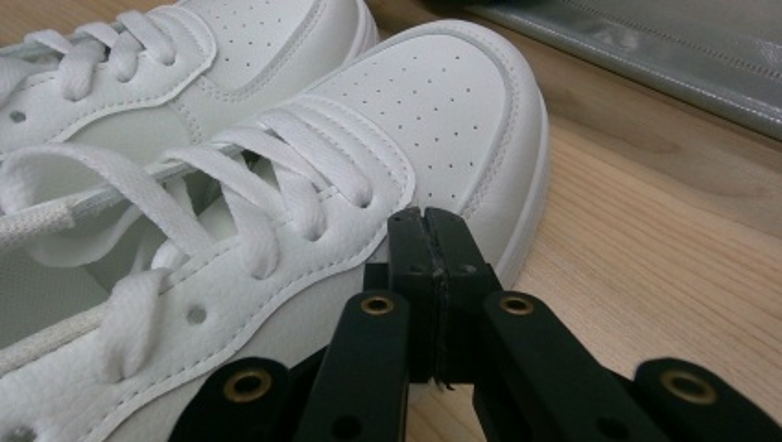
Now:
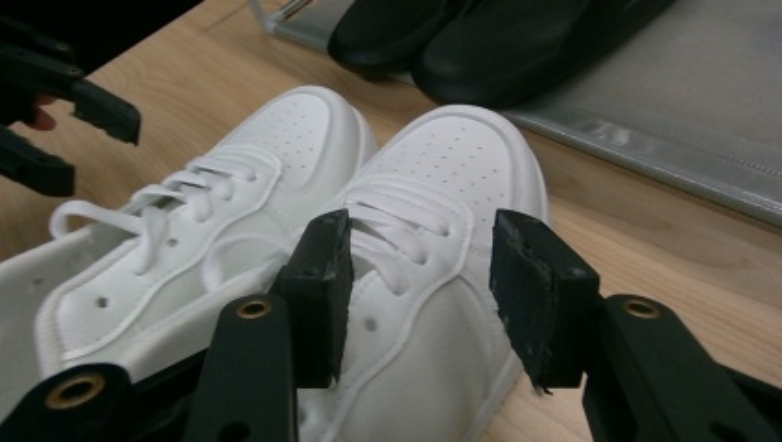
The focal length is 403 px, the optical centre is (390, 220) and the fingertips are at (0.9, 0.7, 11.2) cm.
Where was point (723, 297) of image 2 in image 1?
[733, 231]
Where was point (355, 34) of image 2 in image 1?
out of view
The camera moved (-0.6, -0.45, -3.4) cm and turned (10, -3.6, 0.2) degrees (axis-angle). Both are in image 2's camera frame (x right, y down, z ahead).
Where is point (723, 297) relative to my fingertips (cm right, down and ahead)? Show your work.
Match in image 1: (733, 231)
Lens distortion: small
Corrected for the turn = (733, 231) rotated by (-10, 3.6, -0.2) degrees = (787, 304)
Disparity in x = 787 − 723 = 64 px
Pixels from centre = 787 − 390 = 397 px
Depth = (focal length × move right − pixels from centre × move ahead) ÷ disparity = (403 × (-0.6) − 397 × (-3.4)) ÷ 64 = (-241.8 − (-1349.8)) ÷ 64 = 1108 ÷ 64 = 17.3 cm
Right of the camera ≈ 14.5 cm
Down from the camera ≈ 3.4 cm
Offset = (right, down, depth) − fingertips = (14.5, 3.4, 17.3) − (0.9, 0.7, 11.2) = (13.6, 2.7, 6.1) cm
Between the fingers? no
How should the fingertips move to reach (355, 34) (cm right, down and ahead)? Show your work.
Match in image 1: out of view, so can't triangulate
Estimated depth ≈ 29.8 cm
Right of the camera = (x − centre x) × depth ÷ focal length = (355 − 390) × 29.8 ÷ 403 = -2.6 cm
Down from the camera = (y − centre y) × depth ÷ focal length = (34 − 220) × 29.8 ÷ 403 = -13.8 cm
Offset = (right, down, depth) − fingertips = (-2.6, -13.8, 29.8) − (0.9, 0.7, 11.2) = (-3.5, -14.5, 18.6) cm
Between the fingers? no
